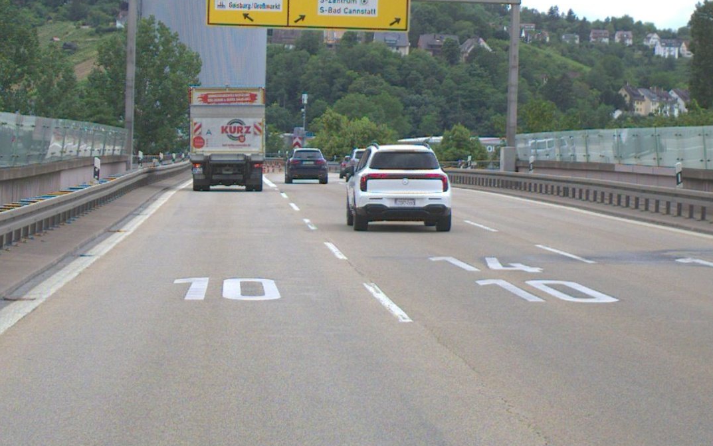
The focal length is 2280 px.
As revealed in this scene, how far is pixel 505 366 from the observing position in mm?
16573

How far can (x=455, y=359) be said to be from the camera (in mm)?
17189

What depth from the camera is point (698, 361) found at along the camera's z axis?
56.5 feet

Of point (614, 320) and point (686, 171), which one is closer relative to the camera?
point (614, 320)

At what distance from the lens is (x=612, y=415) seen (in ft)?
44.7

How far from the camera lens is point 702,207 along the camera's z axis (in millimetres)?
51460

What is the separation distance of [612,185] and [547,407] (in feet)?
158

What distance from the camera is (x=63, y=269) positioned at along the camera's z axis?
28.5m

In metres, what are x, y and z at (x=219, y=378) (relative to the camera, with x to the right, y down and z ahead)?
(-0.94, 1.06, 15.57)

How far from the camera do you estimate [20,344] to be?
702 inches

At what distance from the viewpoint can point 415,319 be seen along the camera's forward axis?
68.9 feet

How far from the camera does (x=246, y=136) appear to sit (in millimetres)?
75730

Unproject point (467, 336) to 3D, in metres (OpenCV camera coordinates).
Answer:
(0.93, 0.95, 19.26)

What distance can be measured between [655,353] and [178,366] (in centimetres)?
399

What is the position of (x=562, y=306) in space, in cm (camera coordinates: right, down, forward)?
(210, 84, 2337)

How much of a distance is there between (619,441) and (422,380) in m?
3.32

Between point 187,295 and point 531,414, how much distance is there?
11.3 meters

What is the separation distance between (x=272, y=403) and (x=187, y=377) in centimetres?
152

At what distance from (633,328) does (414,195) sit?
2230cm
